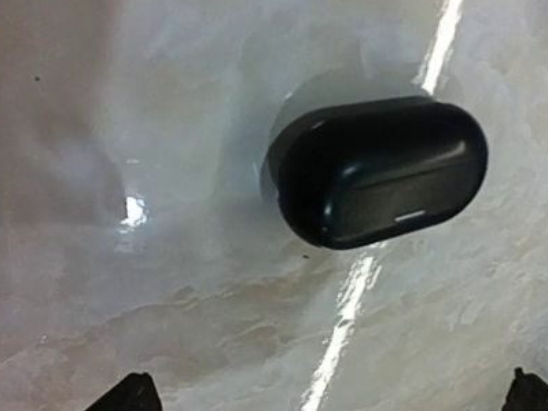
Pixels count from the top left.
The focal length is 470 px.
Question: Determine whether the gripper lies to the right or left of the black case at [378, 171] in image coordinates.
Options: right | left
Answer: left

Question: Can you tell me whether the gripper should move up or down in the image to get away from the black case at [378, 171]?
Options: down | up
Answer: down

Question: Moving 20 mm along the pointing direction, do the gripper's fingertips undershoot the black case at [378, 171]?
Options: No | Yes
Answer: Yes

